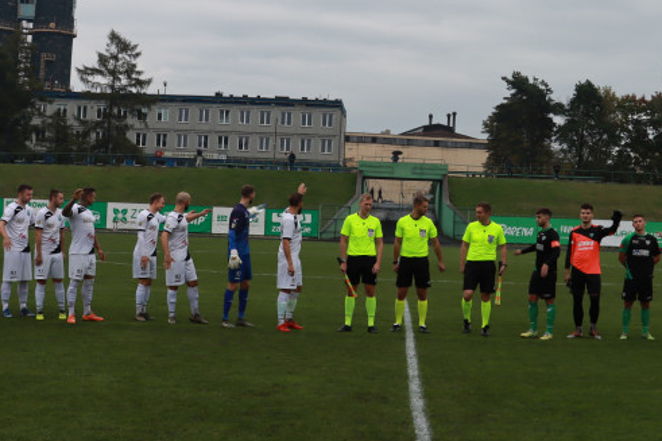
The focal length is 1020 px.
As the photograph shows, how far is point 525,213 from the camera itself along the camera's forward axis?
62370mm

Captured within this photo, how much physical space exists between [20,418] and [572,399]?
17.3 feet

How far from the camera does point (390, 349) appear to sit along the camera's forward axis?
1407 cm

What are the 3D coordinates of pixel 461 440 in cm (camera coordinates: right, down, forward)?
(110, 183, 862)

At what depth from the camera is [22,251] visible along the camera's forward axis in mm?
17256

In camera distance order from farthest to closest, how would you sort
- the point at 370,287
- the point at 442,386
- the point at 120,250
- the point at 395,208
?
1. the point at 395,208
2. the point at 120,250
3. the point at 370,287
4. the point at 442,386

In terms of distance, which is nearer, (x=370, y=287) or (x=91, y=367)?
(x=91, y=367)

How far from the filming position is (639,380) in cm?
1179

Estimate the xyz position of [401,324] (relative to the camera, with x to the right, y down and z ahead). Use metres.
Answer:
(1.19, 1.73, 17.25)

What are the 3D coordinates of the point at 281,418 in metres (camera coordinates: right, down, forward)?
(-0.43, 1.77, 9.43)

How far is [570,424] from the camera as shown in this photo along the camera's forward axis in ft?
30.5

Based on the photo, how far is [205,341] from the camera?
14672 millimetres

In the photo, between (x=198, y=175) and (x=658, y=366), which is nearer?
(x=658, y=366)

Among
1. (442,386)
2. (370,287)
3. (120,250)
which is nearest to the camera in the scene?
(442,386)

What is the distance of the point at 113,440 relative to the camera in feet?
28.0

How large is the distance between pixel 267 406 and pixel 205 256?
25926mm

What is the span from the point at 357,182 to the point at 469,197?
24.2 ft

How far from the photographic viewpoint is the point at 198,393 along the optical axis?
10.7 meters

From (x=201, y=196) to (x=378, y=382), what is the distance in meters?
54.9

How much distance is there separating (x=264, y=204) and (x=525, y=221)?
1789 cm

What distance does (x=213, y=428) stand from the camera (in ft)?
29.7

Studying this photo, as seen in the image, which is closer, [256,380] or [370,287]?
[256,380]

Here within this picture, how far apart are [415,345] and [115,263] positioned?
717 inches
